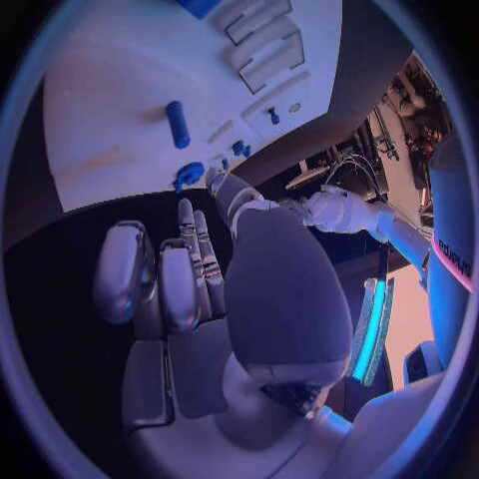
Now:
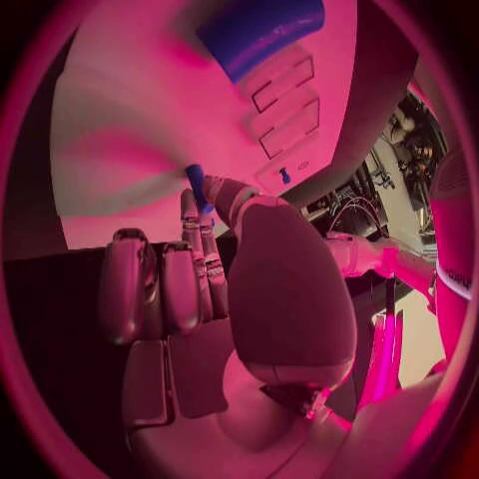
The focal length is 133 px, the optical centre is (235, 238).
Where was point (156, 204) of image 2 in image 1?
[142, 147]
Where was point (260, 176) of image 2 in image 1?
[248, 116]
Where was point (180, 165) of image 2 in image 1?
[161, 104]
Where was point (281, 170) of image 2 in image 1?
[270, 110]
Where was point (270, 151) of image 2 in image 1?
[253, 85]
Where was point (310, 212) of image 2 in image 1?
[310, 168]
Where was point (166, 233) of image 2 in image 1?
[156, 180]
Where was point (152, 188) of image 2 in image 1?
[137, 130]
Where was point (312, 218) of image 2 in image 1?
[312, 174]
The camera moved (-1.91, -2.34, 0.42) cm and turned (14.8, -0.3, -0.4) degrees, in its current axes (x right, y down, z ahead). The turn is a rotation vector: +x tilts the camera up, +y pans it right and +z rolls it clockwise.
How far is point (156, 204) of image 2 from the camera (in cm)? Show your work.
Match in image 1: (142, 147)
Lens distortion: too large to triangulate
Estimated depth ≈ 14.8 cm
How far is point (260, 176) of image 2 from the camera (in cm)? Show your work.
Match in image 1: (248, 116)
Lens distortion: too large to triangulate
Estimated depth ≈ 19.6 cm
